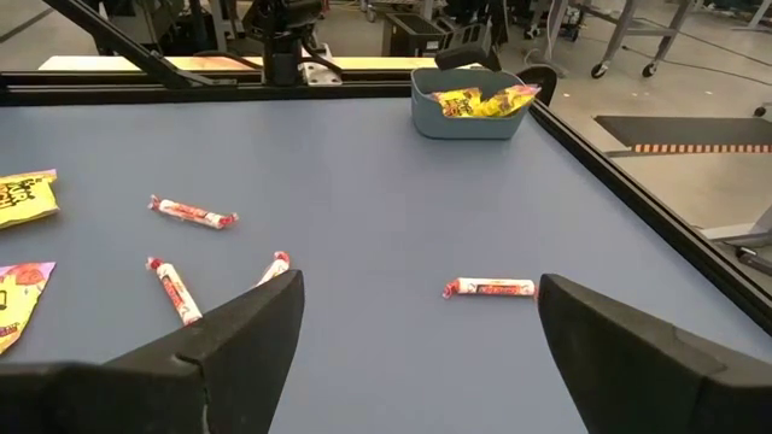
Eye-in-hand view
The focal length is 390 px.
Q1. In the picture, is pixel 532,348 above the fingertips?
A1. No.

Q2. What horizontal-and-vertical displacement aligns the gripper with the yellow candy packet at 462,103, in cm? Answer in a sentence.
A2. The gripper is lined up with the yellow candy packet at 462,103 once it moves 8.5 cm to the right and 1.8 cm up.

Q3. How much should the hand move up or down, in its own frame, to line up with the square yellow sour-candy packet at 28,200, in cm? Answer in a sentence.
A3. For the arm to point straight at the square yellow sour-candy packet at 28,200, its up/down shift in the gripper's own frame is 4.7 cm down.

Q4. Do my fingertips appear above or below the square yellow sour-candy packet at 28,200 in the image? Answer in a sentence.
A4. In the image, the fingertips are below the square yellow sour-candy packet at 28,200.

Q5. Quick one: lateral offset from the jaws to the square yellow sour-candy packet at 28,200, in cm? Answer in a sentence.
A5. Compared with the fingertips, the square yellow sour-candy packet at 28,200 sits off to the side by 32.1 cm to the left.

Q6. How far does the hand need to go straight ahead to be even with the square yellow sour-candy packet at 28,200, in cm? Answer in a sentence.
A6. The fingertips would draw level with the square yellow sour-candy packet at 28,200 after a forward move of 22.1 cm.

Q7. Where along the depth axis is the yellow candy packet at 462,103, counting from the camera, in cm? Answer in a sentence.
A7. The distance between the lens and the yellow candy packet at 462,103 is 50.9 cm.

